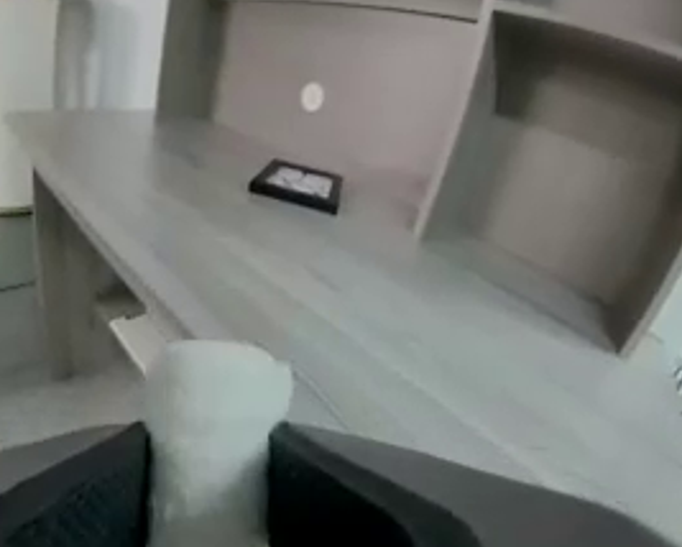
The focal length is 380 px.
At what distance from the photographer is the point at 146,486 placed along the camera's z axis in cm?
9.5

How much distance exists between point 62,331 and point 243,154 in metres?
0.641

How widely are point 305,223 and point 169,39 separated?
58.8 cm

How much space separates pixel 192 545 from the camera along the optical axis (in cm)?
9.5

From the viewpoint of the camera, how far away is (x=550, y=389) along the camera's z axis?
1.001 ft

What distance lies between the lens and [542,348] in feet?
1.170

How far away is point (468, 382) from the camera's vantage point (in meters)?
0.283

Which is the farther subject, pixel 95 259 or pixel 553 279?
pixel 95 259

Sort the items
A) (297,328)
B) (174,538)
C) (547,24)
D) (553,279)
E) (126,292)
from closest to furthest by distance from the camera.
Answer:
(174,538)
(297,328)
(547,24)
(553,279)
(126,292)

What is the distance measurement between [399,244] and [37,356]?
98.5cm

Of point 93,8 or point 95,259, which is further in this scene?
point 93,8

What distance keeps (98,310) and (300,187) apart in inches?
24.83

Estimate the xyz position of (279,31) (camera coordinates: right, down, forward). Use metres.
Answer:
(-0.095, -0.467, 0.668)

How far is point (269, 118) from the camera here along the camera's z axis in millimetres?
742

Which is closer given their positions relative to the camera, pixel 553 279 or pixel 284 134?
pixel 553 279

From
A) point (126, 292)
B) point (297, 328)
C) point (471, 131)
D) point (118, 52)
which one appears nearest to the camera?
point (297, 328)

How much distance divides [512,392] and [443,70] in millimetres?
452

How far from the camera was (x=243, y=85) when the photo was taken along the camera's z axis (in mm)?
756

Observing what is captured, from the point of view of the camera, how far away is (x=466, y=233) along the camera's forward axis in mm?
573

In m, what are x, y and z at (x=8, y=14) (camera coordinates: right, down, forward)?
(-0.888, -0.750, 0.680)

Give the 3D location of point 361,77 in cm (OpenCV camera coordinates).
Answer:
(4.7, -32.0, 61.2)

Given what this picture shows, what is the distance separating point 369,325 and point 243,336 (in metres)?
0.101

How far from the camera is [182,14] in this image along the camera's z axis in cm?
66.8
